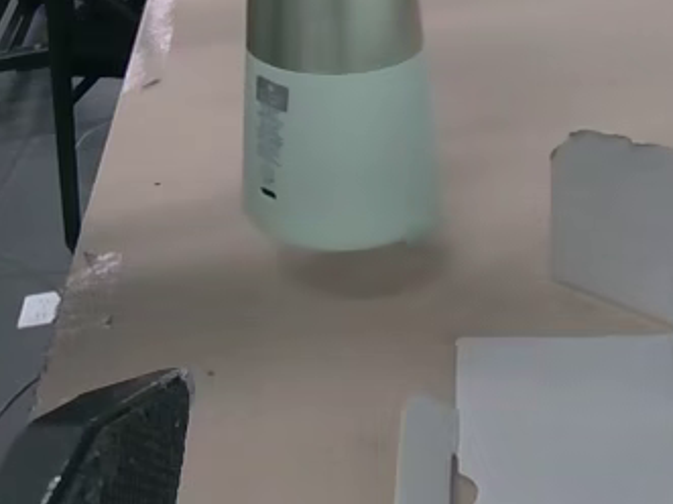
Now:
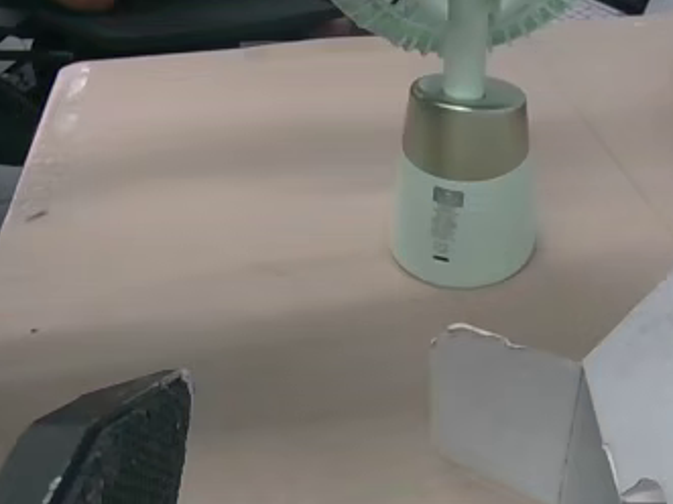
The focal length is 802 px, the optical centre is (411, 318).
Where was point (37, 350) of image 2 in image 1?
[160, 203]
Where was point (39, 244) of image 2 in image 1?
[155, 112]
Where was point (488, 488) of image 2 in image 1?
[609, 308]
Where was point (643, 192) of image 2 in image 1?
out of view
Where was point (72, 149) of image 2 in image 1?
[178, 26]
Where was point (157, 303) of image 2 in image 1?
hidden
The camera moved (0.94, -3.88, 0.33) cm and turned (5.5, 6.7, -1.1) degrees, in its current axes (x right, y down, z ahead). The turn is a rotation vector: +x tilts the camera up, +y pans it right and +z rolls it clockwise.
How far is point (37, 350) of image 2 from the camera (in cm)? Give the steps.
Same point in image 1: (160, 203)
Lens distortion: small
Without the rotation = (160, 203) rotated by (-5.5, -6.7, 1.1) degrees = (57, 272)
Parallax in y = 272 - 350 = -78 px
Pixels from centre = 272 - 318 = -46 px
Depth = (focal length * move down - pixels from centre * move ahead) / parallax = (802 * (-3.88) - (-46) * 0.33) / (-78) = (-3111.76 - (-15.18)) / (-78) = -3096.58 / (-78) = 39.7 cm
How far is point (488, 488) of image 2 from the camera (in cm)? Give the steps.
Same point in image 1: (609, 308)
Lens distortion: small
Without the rotation = (609, 308) rotated by (-5.5, -6.7, 1.1) degrees = (512, 387)
Parallax in y = 387 - 488 = -101 px
Pixels from centre = 387 - 318 = 69 px
Depth = (focal length * move down - pixels from centre * move ahead) / parallax = (802 * (-3.88) - 69 * 0.33) / (-101) = (-3111.76 - 22.77) / (-101) = -3134.53 / (-101) = 31.0 cm
